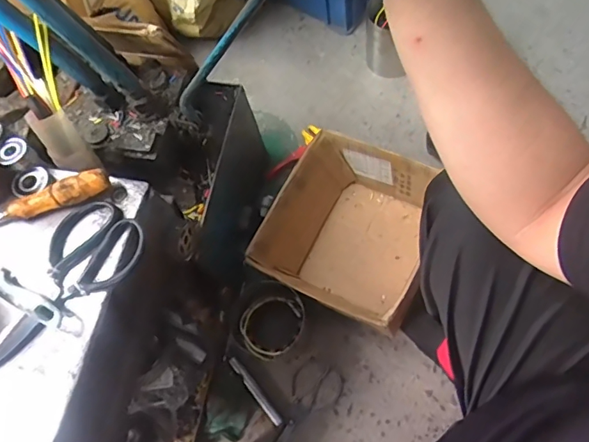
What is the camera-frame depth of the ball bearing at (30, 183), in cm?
53.5
